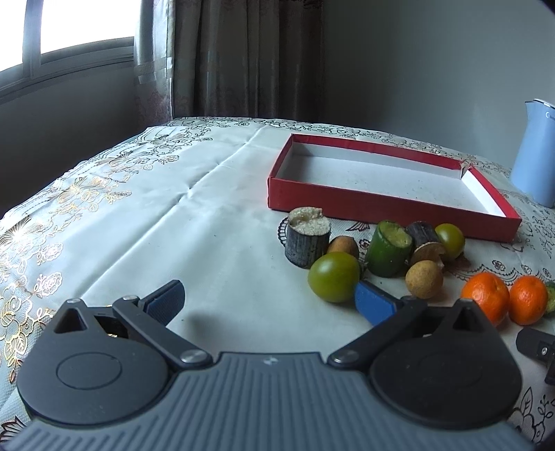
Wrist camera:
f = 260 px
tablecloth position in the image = (x=173, y=215)
